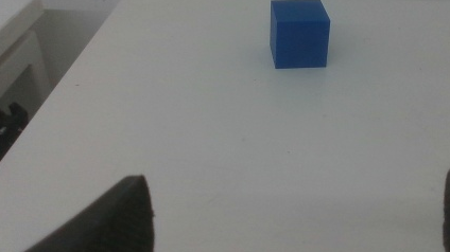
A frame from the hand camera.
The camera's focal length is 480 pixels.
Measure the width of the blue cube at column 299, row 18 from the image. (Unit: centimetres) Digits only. 5.4
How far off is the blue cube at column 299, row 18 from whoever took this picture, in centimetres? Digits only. 44.7
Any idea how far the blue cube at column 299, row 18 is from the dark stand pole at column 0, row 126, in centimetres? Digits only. 30.6
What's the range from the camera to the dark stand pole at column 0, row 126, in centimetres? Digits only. 46.6
